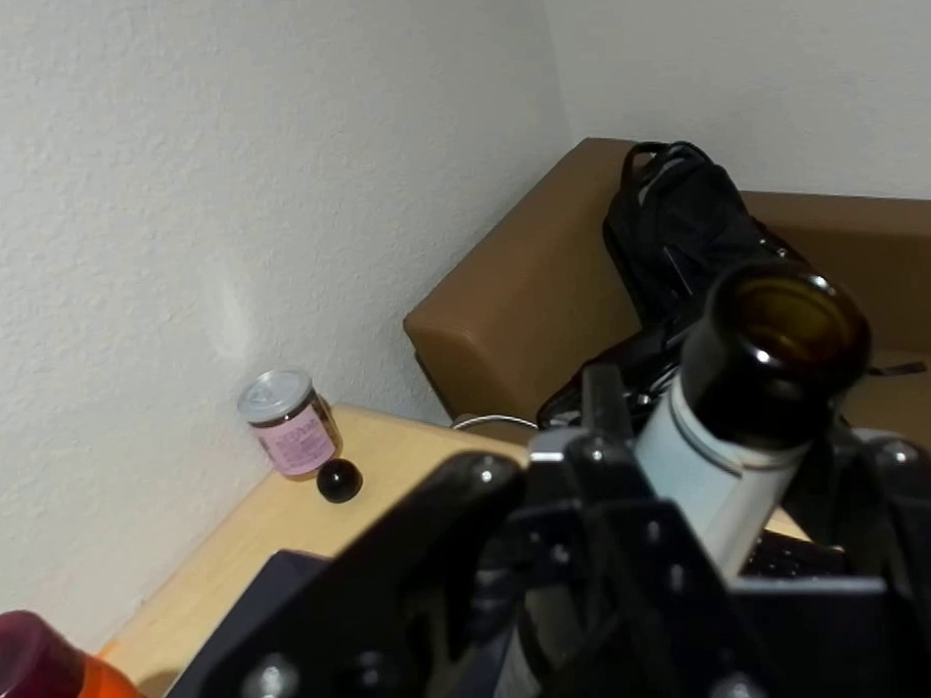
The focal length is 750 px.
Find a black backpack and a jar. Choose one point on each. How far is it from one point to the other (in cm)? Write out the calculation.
Black backpack: at (679, 218), depth ≈ 113.3 cm
Jar: at (300, 437), depth ≈ 87.2 cm
Gap in the image plane ≈ 56.9 cm
Depth gap = 113.3 − 87.2 = 26.1 cm
Distance = √(gap in the image plane² + depth gap²) = √(56.9² + 26.1²) = 62.6 cm
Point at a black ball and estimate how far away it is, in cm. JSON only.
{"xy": [338, 480], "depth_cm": 86.1}
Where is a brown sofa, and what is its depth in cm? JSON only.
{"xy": [908, 248], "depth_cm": 120.7}
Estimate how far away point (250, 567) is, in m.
0.816
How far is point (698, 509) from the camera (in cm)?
13.4
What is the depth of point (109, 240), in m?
0.735
